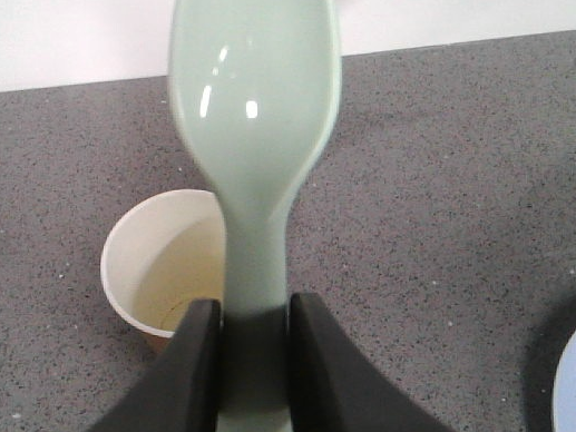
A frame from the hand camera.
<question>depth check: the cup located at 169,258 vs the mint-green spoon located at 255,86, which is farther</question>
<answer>the cup</answer>
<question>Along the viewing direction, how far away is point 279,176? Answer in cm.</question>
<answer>~11.7cm</answer>
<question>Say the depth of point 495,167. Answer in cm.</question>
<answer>~49.5cm</answer>
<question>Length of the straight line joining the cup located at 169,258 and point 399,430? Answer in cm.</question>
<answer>~29.8cm</answer>
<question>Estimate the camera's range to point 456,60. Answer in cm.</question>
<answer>~56.2cm</answer>
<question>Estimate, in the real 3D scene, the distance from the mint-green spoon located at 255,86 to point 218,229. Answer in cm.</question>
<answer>~21.4cm</answer>
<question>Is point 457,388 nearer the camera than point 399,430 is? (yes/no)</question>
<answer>no</answer>
